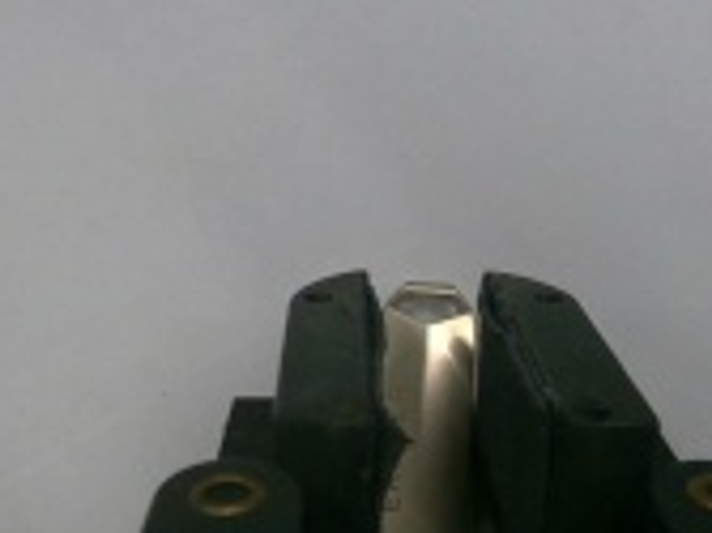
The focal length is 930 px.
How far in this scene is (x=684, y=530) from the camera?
2.47 inches

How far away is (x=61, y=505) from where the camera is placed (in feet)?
0.36

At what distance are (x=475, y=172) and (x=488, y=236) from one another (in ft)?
0.03

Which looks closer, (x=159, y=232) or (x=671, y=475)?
(x=671, y=475)

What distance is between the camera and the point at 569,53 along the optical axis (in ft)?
0.46

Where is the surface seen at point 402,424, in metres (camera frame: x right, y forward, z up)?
(0.005, 0.092, -0.016)

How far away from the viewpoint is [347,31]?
0.473 feet

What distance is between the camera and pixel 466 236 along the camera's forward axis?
126mm

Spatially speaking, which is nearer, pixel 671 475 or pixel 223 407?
pixel 671 475

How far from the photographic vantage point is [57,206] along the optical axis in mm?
131

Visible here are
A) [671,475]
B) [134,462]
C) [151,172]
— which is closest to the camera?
[671,475]

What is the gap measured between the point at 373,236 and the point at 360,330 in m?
0.04

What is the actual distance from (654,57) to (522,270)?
42 mm

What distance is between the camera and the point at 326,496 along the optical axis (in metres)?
0.07

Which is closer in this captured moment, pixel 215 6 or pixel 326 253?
pixel 326 253

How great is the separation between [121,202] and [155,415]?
0.03 metres

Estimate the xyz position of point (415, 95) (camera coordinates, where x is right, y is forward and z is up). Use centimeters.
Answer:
(0.9, 13.8, 2.5)

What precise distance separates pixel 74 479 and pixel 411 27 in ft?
0.27

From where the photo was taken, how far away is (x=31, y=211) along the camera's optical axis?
0.430 feet

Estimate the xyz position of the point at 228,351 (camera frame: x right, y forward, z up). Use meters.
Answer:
(-0.017, 0.120, -0.011)

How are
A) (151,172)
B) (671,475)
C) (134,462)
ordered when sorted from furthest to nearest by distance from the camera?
(151,172)
(134,462)
(671,475)

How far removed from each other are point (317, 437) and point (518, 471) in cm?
1.9

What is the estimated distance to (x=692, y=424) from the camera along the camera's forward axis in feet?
0.37
